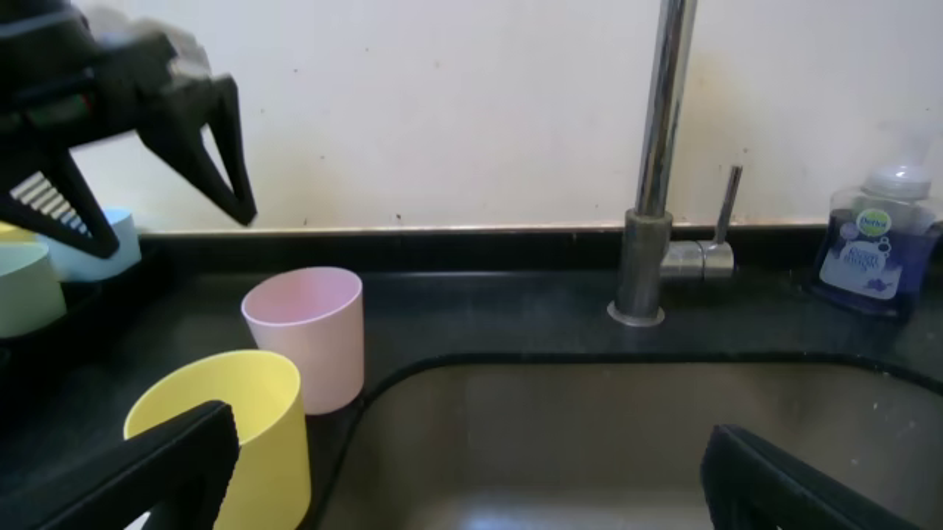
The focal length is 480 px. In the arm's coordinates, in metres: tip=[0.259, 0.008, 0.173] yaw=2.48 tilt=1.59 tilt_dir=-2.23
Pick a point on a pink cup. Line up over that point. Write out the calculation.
Pink cup: at (305, 354)
Going straight down, the gripper lands: below the picture
Error right in the picture ≈ -0.112 m
Error up in the picture ≈ 0.170 m
Picture right, in the arm's axes = (cos(yaw), sin(yaw)) = (cos(2.48), sin(2.48)) = (-0.789, 0.614)
Picture up, in the arm's axes = (-sin(yaw), cos(yaw)) = (-0.614, -0.789)
Move = error right × picture right + error up × picture up = -0.112 × (-0.789, 0.614) + 0.170 × (-0.614, -0.789) = (-0.016, -0.203) m
New position = tip + move = (0.259, 0.008) + (-0.016, -0.203) = (0.243, -0.195) m
Distance to move = √((-0.016)² + (-0.203)²) = 0.204 m
Lined up already (within 0.02 m)? 0.204 ≥ 0.02, so no
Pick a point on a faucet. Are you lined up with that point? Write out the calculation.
Faucet: at (649, 193)
Going straight down, the gripper lands: below the picture
Error right in the picture ≈ 0.134 m
Error up in the picture ≈ 0.301 m
Picture right, in the arm's axes = (cos(yaw), sin(yaw)) = (cos(2.48), sin(2.48)) = (-0.789, 0.614)
Picture up, in the arm's axes = (-sin(yaw), cos(yaw)) = (-0.614, -0.789)
Move = error right × picture right + error up × picture up = 0.134 × (-0.789, 0.614) + 0.301 × (-0.614, -0.789) = (-0.291, -0.155) m
New position = tip + move = (0.259, 0.008) + (-0.291, -0.155) = (-0.032, -0.147) m
Distance to move = √((-0.291)² + (-0.155)²) = 0.330 m
Lined up (within 0.02 m)? 0.330 ≥ 0.02, so no
